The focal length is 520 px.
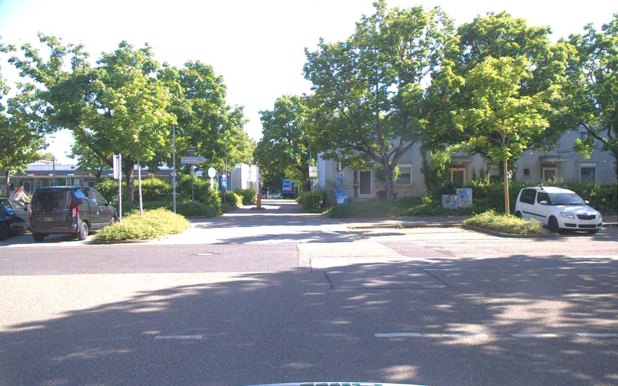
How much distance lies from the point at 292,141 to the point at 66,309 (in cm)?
5089

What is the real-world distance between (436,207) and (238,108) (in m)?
23.9

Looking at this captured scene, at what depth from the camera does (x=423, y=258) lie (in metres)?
11.5

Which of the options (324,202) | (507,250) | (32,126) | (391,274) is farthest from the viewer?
(324,202)

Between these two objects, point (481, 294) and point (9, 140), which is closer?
point (481, 294)

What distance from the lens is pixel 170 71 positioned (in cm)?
2441

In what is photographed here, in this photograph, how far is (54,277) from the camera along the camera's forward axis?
30.8ft

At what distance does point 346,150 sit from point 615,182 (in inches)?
658

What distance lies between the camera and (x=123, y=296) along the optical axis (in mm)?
7697

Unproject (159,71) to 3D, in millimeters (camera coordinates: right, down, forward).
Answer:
(-7328, -5350, 24625)

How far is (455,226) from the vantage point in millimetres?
21251

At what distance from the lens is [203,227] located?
69.5 ft

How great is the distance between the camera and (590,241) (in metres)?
15.6

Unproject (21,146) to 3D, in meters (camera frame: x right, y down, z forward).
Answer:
(-15.21, -2.13, 27.04)

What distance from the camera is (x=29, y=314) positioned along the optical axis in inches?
265

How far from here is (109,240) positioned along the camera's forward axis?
17.0m

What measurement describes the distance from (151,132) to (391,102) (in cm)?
1450

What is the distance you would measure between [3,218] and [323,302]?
15.2 meters

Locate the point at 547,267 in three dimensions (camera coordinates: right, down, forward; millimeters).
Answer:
(4467, 1426, 9958)

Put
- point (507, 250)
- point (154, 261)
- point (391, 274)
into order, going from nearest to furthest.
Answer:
1. point (391, 274)
2. point (154, 261)
3. point (507, 250)

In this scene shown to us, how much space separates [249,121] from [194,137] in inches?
725

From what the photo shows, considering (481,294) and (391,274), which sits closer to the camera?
(481,294)

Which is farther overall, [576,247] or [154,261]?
[576,247]
